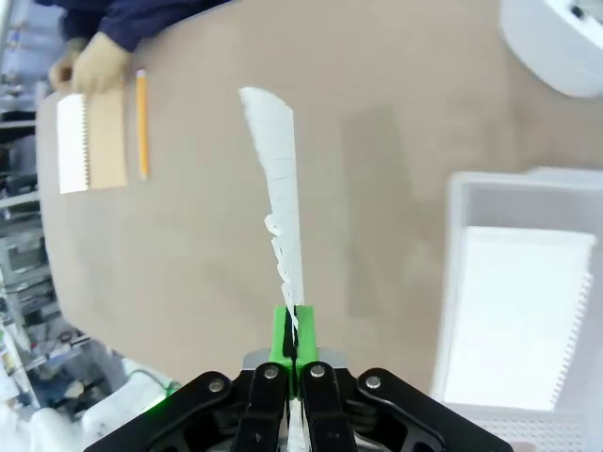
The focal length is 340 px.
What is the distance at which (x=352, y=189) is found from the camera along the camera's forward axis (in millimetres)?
348

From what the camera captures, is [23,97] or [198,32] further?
[23,97]

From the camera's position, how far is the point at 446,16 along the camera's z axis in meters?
0.26

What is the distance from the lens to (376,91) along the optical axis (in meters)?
0.31

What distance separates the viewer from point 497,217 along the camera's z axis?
0.28 metres

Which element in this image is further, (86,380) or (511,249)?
(86,380)

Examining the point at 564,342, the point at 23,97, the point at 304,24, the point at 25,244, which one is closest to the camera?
the point at 564,342

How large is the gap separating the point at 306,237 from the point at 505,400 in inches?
11.91

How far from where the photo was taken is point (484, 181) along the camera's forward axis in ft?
0.93

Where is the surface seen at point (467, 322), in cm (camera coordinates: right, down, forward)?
(17.2, 9.0, 31.8)

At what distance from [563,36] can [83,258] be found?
2.859ft

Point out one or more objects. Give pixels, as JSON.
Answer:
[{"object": "sheet", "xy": [277, 188]}]

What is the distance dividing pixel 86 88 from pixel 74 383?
3290 millimetres

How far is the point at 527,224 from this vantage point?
0.27 meters

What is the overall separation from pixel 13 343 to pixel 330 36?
2.62 metres

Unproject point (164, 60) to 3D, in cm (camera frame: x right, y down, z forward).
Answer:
(-20.0, -25.6, 43.0)

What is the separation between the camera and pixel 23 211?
220.3cm

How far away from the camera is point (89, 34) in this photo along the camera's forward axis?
0.49 meters
